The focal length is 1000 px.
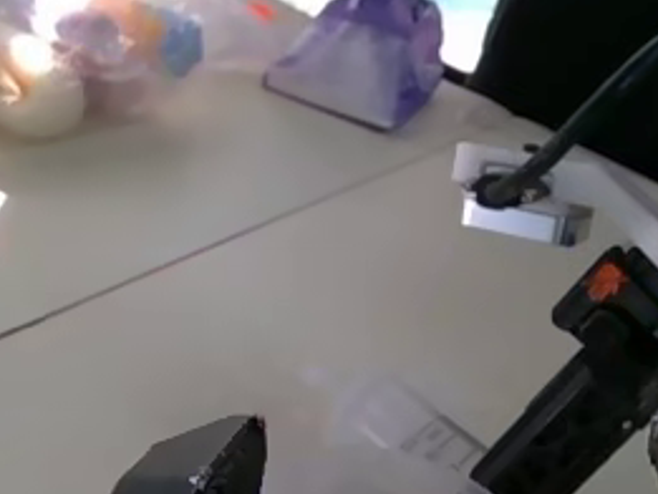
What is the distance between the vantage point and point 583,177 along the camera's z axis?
0.951 feet

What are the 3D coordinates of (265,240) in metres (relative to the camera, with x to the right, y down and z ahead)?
(-0.032, -0.002, 0.507)

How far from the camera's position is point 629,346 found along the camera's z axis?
0.29 metres

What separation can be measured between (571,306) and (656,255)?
3.0 centimetres

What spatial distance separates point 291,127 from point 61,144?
0.519ft

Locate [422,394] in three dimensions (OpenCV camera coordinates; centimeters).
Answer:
(3.9, 6.3, 41.8)

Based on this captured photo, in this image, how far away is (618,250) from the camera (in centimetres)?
29.6

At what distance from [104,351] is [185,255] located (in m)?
0.09

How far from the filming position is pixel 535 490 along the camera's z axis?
0.30 metres

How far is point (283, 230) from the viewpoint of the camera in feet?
1.71

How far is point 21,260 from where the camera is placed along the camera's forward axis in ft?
1.44

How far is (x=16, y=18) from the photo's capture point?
52.4 cm

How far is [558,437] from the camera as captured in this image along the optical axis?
296 millimetres

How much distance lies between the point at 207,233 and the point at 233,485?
1.370 ft

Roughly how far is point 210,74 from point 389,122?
4.85 inches

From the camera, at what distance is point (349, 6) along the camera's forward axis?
0.67 meters

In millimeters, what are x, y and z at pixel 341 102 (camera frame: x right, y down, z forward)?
(8, -95, 675)
